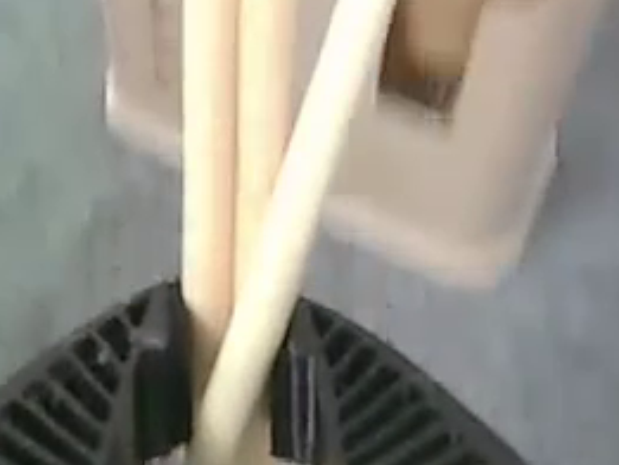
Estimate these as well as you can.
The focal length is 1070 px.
**Question:** Depth of the surface at <551, 428> from the viewer in inches?
**Answer:** About 11.9 inches

**Question:** For this photo, is the surface at <65, 32> or the surface at <568, 62> closer to the camera?
**Answer:** The surface at <568, 62>

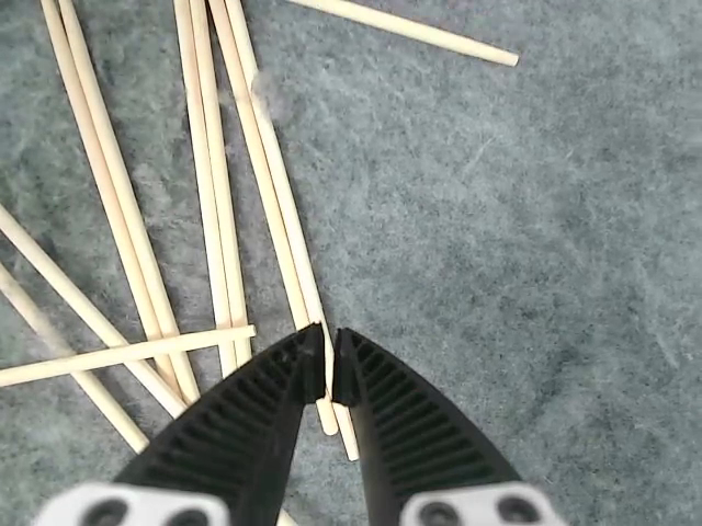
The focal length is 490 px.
**Question:** Depth of the surface at <467, 484> from the viewer in inches?
**Answer:** About 3.2 inches

**Question:** For this photo, is the surface at <393, 432> or the surface at <329, 230> closer to the camera?
**Answer:** The surface at <393, 432>

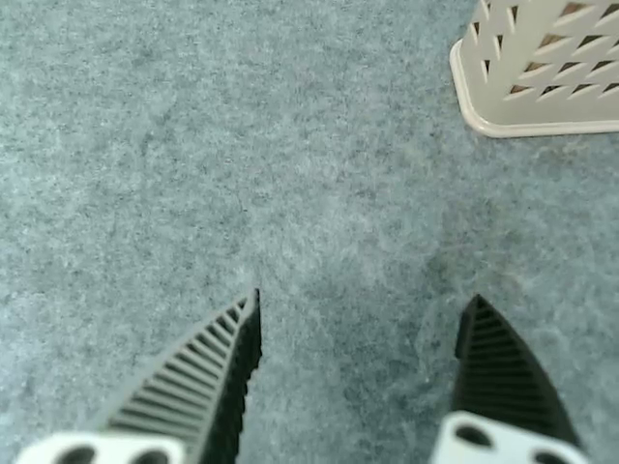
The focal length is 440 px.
**Question:** Depth of the surface at <195, 318> from the viewer in inches?
**Answer:** About 8.0 inches

**Question:** For this photo, is the surface at <392, 259> or the surface at <224, 392> closer to the camera?
**Answer:** The surface at <224, 392>

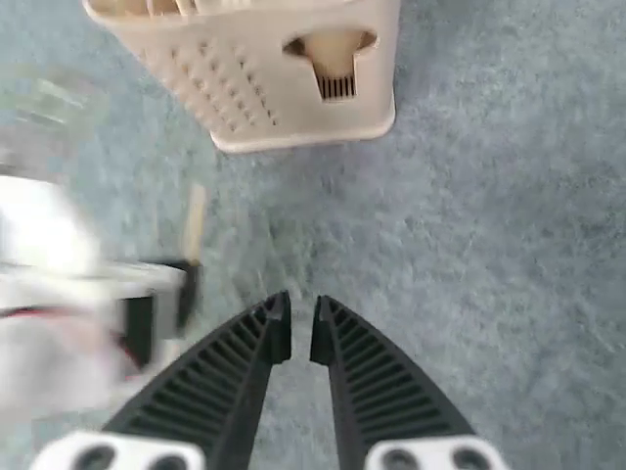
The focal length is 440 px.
**Question:** Depth of the surface at <137, 364> from the viewer in inches?
**Answer:** About 6.2 inches

**Question:** For this photo, is the surface at <134, 337> or the surface at <496, 204> closer to the camera?
**Answer:** The surface at <134, 337>

